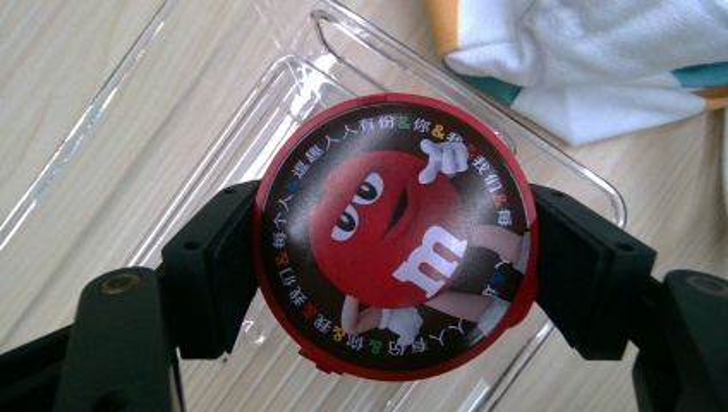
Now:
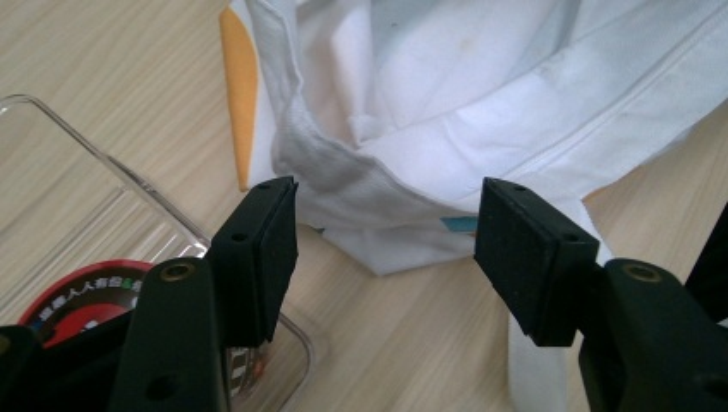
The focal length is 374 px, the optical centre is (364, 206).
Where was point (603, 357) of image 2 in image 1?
on the gripper
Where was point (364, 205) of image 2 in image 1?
[640, 46]
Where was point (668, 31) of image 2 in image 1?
out of view
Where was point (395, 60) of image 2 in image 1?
out of view
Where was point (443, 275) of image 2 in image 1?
[640, 144]
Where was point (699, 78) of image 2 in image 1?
out of view
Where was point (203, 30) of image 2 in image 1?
out of view
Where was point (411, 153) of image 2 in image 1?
out of view
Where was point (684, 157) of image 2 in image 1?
out of view
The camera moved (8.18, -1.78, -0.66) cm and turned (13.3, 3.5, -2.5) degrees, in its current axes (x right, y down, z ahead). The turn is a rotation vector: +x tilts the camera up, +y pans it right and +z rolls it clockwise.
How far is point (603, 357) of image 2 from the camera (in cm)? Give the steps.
Same point in image 1: it moves with the camera, so can't triangulate
Estimated depth ~ 6.8 cm
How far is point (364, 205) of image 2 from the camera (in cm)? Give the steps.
Same point in image 1: (640, 46)
Lens distortion: small
Corrected for the turn = (640, 46) rotated by (-13.3, -3.5, 2.5) degrees = (595, 155)
Parallax in x = 595 - 364 = 231 px
Pixels from centre = 595 - 364 = 231 px
Depth = (focal length * move right - pixels from centre * move ahead) / parallax = (374 * 8.18 - 231 * (-0.66)) / 231 = (3059.32 - (-152.46)) / 231 = 3211.78 / 231 = 13.9 cm
